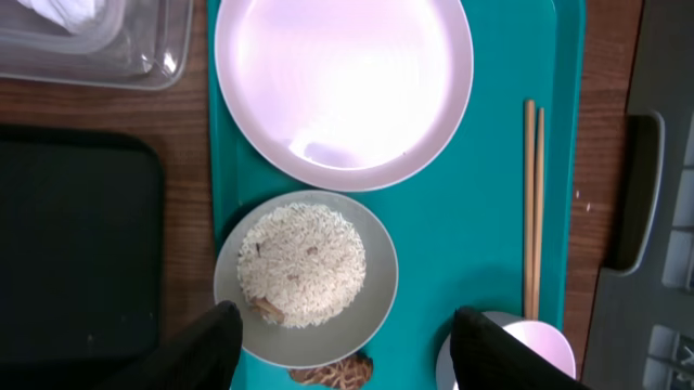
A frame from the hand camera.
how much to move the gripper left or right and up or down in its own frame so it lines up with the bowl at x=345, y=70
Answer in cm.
left by 0.2, up by 4.1

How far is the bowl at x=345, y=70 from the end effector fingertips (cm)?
21.2

